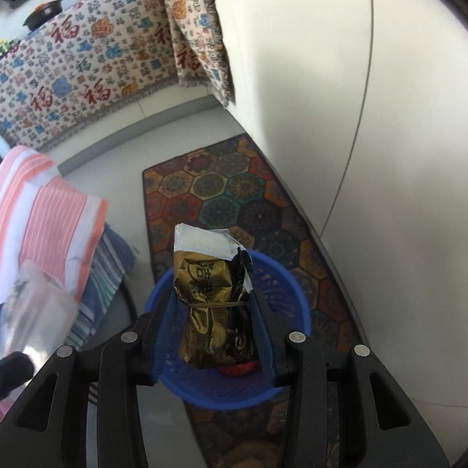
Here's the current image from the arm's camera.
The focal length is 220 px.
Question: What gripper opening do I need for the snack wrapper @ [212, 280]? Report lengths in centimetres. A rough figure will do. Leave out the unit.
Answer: 4

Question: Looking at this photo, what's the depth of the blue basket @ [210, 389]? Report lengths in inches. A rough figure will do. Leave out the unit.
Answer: 12

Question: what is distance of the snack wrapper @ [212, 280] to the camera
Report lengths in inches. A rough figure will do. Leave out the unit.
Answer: 4

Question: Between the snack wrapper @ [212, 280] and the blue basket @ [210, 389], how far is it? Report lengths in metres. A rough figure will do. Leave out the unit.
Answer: 0.30

